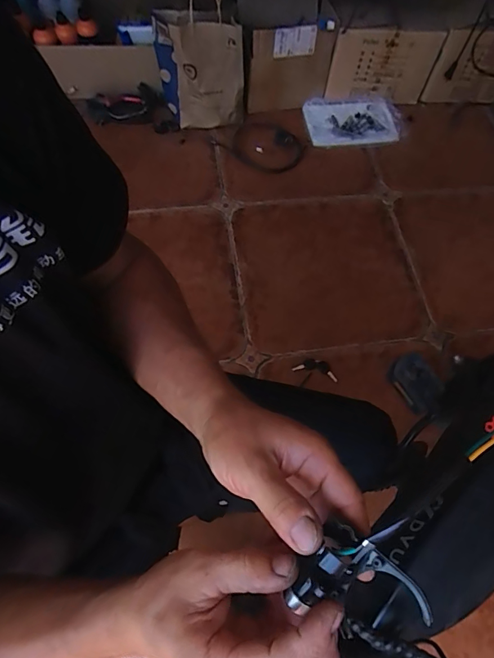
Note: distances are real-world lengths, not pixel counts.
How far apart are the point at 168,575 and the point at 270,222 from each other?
105.5 cm

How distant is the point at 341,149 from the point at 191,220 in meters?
0.537

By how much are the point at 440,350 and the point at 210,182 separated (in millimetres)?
801

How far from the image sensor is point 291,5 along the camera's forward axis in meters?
1.221

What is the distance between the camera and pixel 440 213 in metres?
1.255

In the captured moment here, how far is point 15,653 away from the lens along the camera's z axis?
259 mm

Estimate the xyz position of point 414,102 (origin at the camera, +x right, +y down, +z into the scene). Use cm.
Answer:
(58.4, -77.4, 145.2)

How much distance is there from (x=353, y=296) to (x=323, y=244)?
0.583ft

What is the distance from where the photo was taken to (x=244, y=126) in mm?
1306

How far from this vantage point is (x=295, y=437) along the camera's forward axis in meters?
0.257

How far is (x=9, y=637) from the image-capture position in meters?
0.265

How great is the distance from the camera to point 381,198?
1265 mm

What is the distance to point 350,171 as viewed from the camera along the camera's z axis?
130.5cm

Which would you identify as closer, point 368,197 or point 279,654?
point 279,654

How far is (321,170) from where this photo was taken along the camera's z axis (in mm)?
1298

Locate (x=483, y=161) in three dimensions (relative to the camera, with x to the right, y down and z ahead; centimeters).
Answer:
(78.9, -55.1, 137.1)

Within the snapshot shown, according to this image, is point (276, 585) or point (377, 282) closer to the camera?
point (276, 585)

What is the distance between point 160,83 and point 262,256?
58.6 centimetres

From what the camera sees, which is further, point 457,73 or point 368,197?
point 457,73

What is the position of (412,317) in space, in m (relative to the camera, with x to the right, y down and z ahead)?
(0.447, -0.028, 1.087)

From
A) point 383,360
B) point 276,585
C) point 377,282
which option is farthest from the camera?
point 377,282

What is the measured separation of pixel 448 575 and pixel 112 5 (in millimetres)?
1468

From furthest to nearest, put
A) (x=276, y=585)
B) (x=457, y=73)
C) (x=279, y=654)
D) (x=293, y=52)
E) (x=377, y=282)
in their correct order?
(x=457, y=73) > (x=293, y=52) > (x=377, y=282) > (x=276, y=585) > (x=279, y=654)
